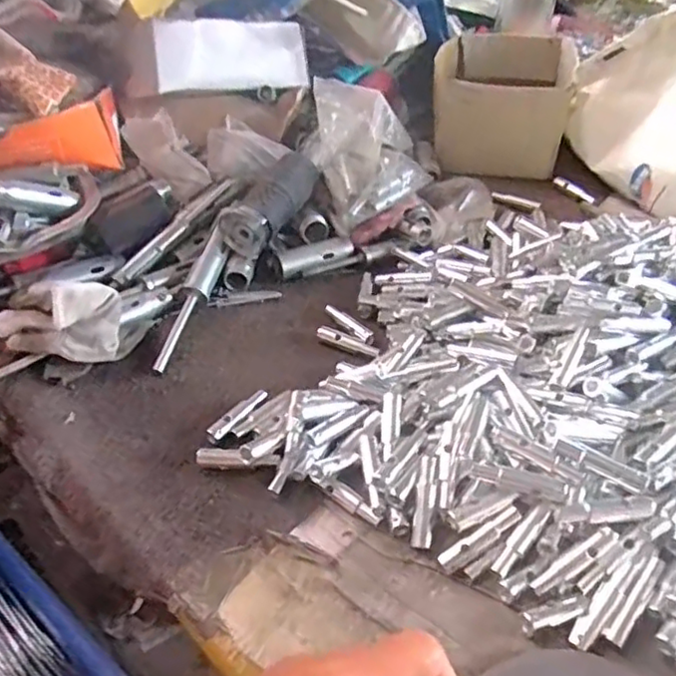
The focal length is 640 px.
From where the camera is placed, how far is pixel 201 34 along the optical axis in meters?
0.613

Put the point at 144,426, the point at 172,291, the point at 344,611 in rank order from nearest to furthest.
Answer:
the point at 344,611 < the point at 144,426 < the point at 172,291

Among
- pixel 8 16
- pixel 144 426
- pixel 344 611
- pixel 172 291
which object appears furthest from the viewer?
pixel 8 16

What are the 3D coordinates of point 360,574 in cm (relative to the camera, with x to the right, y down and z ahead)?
(1.2, 12.8, 34.2)

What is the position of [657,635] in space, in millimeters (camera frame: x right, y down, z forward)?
(154, 144, 307)

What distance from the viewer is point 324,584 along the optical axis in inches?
13.19

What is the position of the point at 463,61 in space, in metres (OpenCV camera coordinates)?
(0.149, -0.329, 0.758)

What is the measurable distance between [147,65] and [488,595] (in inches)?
21.46

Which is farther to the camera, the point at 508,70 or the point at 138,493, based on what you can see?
the point at 508,70

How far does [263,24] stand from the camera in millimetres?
646

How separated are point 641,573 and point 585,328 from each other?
0.165m

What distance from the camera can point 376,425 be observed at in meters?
0.408

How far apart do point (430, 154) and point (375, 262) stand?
203 millimetres

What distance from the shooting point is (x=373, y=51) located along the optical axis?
2.276 ft

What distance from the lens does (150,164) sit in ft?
2.017

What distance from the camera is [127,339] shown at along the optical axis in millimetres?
469

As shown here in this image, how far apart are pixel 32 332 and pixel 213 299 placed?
0.458 ft

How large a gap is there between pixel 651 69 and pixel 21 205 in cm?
56.6

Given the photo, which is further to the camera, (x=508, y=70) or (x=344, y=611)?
(x=508, y=70)

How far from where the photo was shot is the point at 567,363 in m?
0.416

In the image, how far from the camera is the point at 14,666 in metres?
0.568

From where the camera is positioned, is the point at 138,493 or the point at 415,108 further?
the point at 415,108

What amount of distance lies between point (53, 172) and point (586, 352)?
447 millimetres
